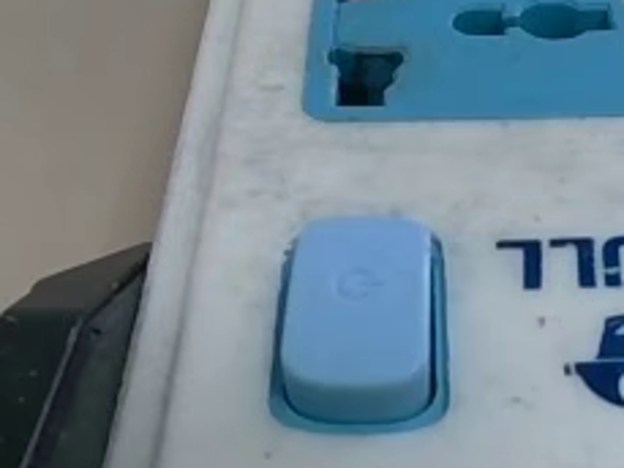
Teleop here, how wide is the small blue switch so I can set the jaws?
1.2 centimetres.
